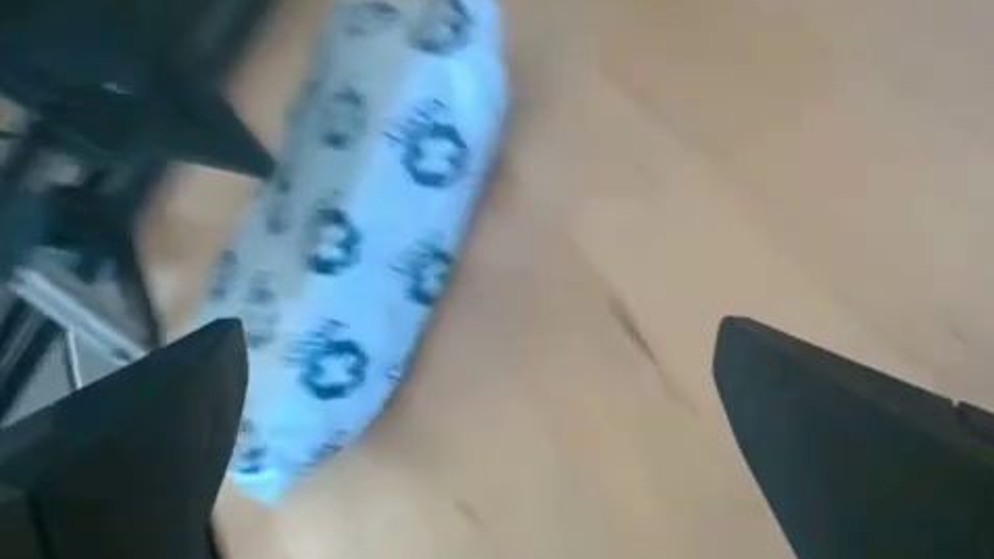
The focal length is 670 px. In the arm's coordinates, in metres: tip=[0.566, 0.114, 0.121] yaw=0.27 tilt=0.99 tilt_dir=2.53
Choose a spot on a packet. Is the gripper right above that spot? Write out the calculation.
Packet: pixel (361, 222)
Going straight down, the gripper lands at: (756, 402)
Error right in the picture ≈ -0.107 m
Error up in the picture ≈ 0.066 m
Picture right, in the arm's axes = (cos(yaw), sin(yaw)) = (cos(0.27), sin(0.27)) = (0.964, 0.267)
Picture up, in the arm's axes = (-sin(yaw), cos(yaw)) = (-0.267, 0.964)
Move = error right × picture right + error up × picture up = -0.107 × (0.964, 0.267) + 0.066 × (-0.267, 0.964) = (-0.121, 0.035) m
Goal = tip + move = (0.566, 0.114) + (-0.121, 0.035) = (0.445, 0.149) m
Distance to move = √((-0.121)² + 0.035²) = 0.126 m
Lined up (within 0.02 m)? 0.126 ≥ 0.02, so no
